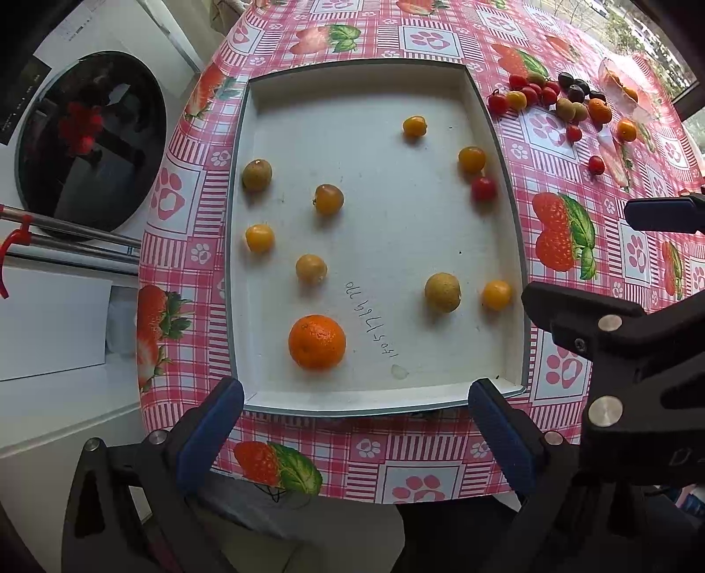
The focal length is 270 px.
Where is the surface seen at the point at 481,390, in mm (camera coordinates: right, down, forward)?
(50, 36, 96)

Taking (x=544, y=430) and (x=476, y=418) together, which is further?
(x=544, y=430)

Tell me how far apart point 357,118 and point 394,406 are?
242 millimetres

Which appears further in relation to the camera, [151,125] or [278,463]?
[151,125]

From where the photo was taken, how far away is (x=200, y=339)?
212mm

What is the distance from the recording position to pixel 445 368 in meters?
0.198

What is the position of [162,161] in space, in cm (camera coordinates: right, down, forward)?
(-16.3, -11.8, 16.6)

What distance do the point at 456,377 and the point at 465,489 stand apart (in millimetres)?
116

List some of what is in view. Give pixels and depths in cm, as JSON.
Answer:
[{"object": "white tray", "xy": [507, 220], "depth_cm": 17.9}]

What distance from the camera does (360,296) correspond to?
8.01 inches

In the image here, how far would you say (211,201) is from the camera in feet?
0.703

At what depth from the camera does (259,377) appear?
0.209m

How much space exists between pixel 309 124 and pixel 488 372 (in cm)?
26.7

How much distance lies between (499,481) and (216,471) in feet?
0.908

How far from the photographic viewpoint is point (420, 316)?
0.657 ft

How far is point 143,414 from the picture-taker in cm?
16.6

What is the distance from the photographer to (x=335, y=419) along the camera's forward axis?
20.7cm

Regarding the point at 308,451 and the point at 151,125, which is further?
the point at 151,125
